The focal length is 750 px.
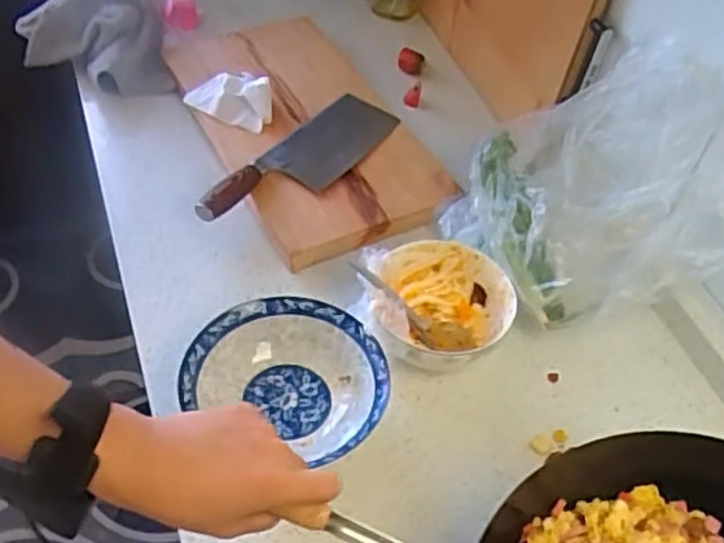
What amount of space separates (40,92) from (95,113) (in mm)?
523

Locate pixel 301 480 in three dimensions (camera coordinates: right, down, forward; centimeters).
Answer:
(-3.8, 13.0, 45.6)

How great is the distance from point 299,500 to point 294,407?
298mm

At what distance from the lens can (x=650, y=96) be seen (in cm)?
82.9

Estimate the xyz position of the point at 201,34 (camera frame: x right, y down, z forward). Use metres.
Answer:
(-0.246, -0.361, 1.185)

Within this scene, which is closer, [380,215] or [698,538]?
[698,538]

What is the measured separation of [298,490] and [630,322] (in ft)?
1.82

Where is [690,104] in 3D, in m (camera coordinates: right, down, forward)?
(0.341, -0.172, 0.784)

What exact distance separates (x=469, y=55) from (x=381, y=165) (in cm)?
31.2

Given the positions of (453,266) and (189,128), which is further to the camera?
(189,128)

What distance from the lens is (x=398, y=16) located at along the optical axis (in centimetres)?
129.1

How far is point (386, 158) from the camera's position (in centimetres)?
98.0

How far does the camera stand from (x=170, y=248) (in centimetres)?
91.0

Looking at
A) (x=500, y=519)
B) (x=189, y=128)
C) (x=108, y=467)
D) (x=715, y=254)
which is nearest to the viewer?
(x=108, y=467)

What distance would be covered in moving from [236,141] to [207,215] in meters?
0.17

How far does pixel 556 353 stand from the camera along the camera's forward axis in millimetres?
844

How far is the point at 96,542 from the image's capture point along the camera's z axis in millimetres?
1425

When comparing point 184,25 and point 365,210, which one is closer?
point 365,210

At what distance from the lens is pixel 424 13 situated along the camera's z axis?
1275 millimetres

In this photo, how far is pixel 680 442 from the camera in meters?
0.57

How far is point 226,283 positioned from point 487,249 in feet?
1.00

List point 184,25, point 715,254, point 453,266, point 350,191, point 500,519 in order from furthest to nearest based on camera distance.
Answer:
point 184,25 → point 350,191 → point 453,266 → point 715,254 → point 500,519

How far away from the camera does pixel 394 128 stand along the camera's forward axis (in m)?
1.02
